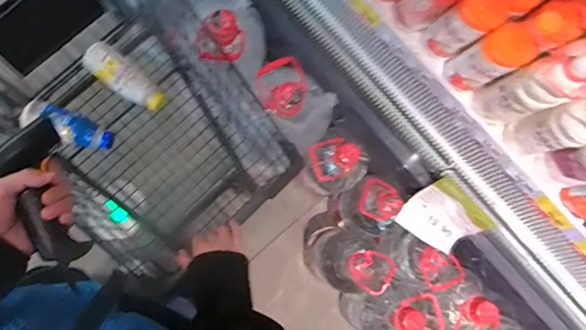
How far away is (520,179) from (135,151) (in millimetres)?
883

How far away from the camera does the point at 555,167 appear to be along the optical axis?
113.3cm

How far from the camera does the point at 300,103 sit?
3.673 feet

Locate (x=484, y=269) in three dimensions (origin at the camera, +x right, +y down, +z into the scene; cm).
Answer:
(52.2, 28.7, 144.5)

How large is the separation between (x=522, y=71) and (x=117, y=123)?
0.857 m

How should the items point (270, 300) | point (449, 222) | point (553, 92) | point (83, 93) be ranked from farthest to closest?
1. point (270, 300)
2. point (449, 222)
3. point (83, 93)
4. point (553, 92)

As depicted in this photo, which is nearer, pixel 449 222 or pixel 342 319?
pixel 449 222

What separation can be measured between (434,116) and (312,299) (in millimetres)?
660

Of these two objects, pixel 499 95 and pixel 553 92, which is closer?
pixel 553 92

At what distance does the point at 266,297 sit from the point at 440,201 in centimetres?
59.9

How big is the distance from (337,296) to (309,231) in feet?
0.679

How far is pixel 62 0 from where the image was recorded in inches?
33.38

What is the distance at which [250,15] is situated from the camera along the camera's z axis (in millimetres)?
1142

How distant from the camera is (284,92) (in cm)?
109.0

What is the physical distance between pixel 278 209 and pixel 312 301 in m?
0.294

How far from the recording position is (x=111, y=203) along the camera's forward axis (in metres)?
0.991

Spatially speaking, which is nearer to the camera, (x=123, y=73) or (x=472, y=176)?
(x=123, y=73)

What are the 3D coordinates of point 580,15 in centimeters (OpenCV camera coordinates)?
(52.4, -28.1, 94.9)

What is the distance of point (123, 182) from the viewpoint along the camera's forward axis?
1.002 m

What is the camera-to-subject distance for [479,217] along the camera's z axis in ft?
3.769

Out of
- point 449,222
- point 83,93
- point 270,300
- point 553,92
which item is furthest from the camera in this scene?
point 270,300

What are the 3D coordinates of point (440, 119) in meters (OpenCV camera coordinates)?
(0.347, -0.112, 1.200)

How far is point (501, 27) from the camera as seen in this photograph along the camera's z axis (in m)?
0.973
